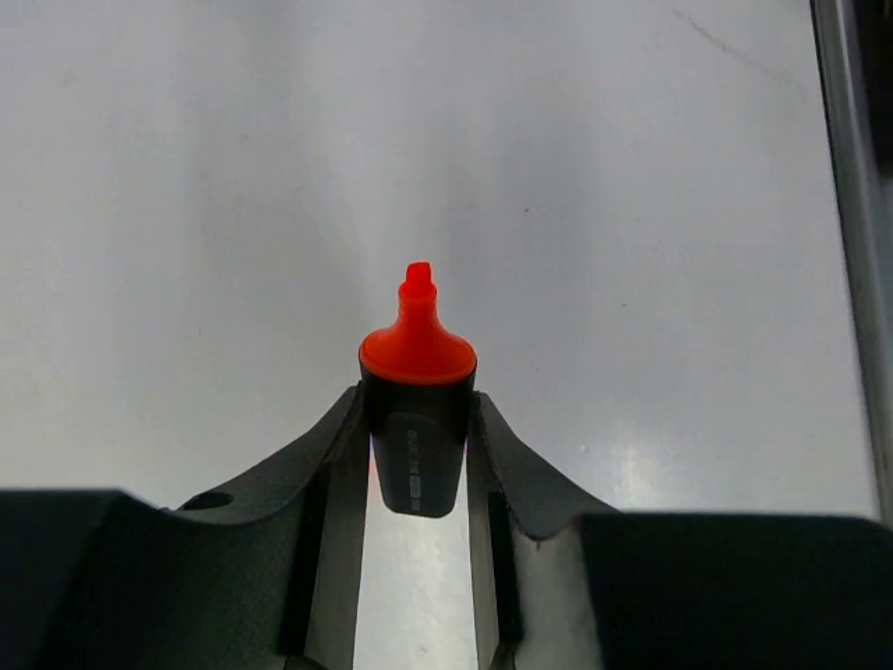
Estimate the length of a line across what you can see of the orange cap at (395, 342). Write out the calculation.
Physical size ~ 2.1 cm
Edge pixels: (360, 360), (437, 321)
Size in pixels = sqrt((437 - 360)**2 + (360 - 321)**2) = 86 px
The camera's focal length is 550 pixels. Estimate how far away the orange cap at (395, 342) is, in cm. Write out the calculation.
Distance from the camera = focal length * physical size / size in pixels = 550 * 2.1 / 86 = 13.4 cm
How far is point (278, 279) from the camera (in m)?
0.350
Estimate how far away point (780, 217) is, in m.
0.348
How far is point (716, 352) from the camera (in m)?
0.343
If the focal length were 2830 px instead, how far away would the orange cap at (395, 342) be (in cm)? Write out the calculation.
Distance from the camera = focal length * physical size / size in pixels = 2830 * 2.1 / 86 = 69.1 cm
